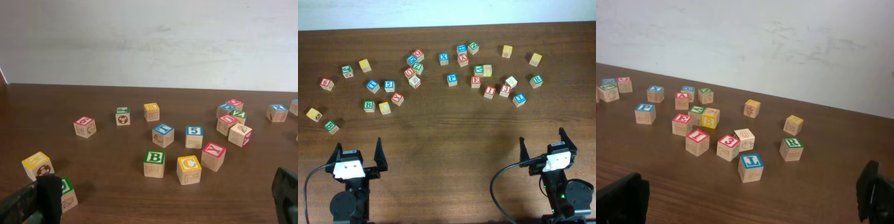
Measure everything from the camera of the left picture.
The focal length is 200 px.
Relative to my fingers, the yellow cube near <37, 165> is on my left.
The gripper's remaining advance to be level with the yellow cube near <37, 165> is 0.166 meters.
